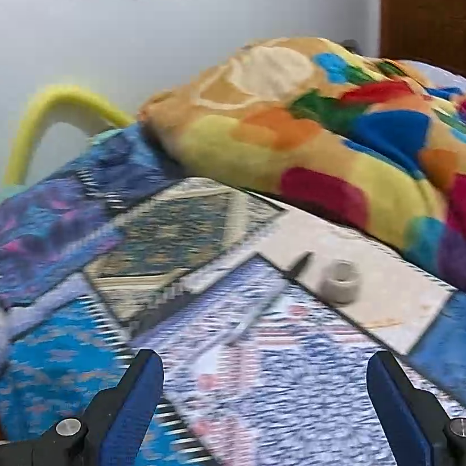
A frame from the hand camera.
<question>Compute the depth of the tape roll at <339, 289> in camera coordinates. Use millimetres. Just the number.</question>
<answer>316</answer>
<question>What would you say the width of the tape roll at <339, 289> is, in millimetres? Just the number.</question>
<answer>36</answer>
